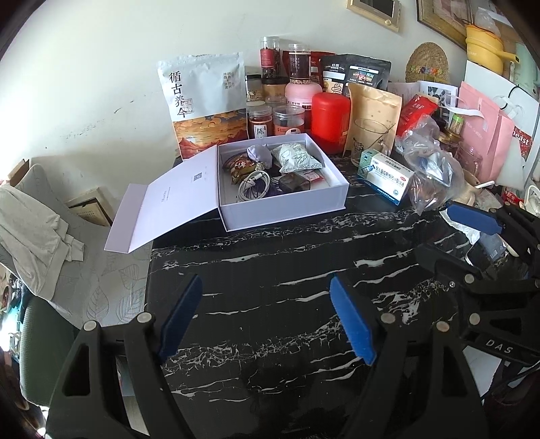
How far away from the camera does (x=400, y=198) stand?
1.195 feet

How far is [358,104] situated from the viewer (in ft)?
1.417

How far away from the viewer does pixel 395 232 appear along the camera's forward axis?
1.091 ft

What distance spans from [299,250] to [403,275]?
0.589 feet

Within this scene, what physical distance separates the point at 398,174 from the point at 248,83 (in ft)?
1.515

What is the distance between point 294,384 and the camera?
0.186 metres

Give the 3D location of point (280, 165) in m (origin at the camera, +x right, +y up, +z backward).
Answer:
(0.031, 0.121, -0.473)

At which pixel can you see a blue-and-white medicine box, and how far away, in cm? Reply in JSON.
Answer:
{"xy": [384, 175], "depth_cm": 37.5}

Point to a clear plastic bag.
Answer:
[428,169]

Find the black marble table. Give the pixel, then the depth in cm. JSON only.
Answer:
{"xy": [270, 270], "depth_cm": 30.0}

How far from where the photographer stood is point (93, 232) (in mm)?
676

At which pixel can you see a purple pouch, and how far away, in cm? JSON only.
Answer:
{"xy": [259, 154], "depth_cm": 42.1}

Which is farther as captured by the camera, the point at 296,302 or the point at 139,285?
the point at 139,285

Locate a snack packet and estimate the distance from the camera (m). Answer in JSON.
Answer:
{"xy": [295, 157], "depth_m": 0.410}

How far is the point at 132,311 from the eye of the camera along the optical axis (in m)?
0.512

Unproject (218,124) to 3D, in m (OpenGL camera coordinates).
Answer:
(-0.113, 0.215, -0.440)

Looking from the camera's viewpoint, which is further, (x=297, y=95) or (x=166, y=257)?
(x=297, y=95)

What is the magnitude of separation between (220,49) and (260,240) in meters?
0.570

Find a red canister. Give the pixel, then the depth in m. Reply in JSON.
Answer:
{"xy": [329, 118], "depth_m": 0.445}

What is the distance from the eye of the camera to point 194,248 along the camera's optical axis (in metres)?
0.335

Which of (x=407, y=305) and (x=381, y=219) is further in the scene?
(x=381, y=219)

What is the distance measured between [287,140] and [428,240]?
0.398 meters

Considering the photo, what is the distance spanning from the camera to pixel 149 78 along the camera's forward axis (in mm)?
465
